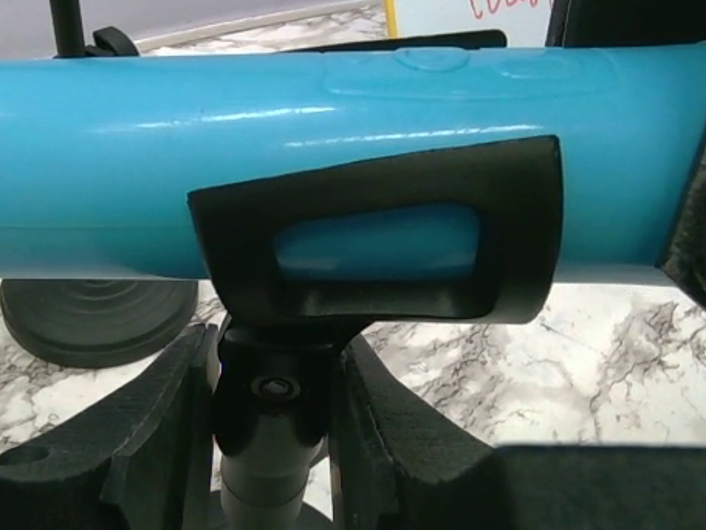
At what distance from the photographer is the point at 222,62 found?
0.272 feet

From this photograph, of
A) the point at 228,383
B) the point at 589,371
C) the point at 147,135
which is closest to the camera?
the point at 147,135

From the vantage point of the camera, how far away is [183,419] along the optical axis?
8.5cm

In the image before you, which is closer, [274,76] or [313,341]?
[274,76]

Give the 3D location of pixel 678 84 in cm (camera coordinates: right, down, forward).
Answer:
(4.0, -2.2, 7.7)

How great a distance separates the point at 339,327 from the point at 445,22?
1.503ft

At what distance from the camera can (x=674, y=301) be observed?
1.459ft

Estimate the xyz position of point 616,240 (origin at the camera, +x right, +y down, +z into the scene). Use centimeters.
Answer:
(3.3, -0.3, 7.9)

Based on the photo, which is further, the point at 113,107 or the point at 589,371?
the point at 589,371

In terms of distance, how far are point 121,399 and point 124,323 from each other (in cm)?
24.7

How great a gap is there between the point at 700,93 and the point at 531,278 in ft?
0.098

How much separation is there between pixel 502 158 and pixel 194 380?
0.065 m

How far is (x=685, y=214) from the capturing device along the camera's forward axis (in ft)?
0.247

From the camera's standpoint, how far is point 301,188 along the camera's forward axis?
0.074 m

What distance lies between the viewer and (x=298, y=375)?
10.8 cm

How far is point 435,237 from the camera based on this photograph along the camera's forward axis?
7.7cm

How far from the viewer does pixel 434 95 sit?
0.076 meters

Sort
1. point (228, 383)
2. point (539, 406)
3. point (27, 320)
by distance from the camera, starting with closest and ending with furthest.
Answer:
point (228, 383) → point (27, 320) → point (539, 406)

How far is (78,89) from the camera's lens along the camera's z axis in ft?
0.257

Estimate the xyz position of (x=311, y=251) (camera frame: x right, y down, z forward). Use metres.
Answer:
(-0.005, -0.002, 0.079)

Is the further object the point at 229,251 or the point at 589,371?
the point at 589,371
